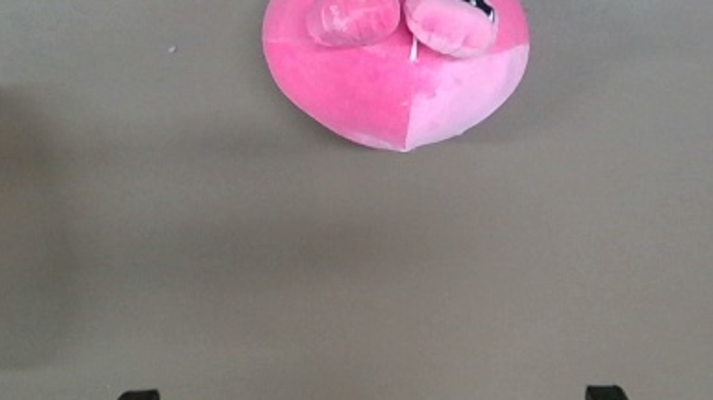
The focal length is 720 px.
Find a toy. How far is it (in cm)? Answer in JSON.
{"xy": [395, 37], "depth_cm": 43.3}
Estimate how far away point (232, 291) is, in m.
0.637
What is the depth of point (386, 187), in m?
0.617
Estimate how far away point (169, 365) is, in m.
0.651
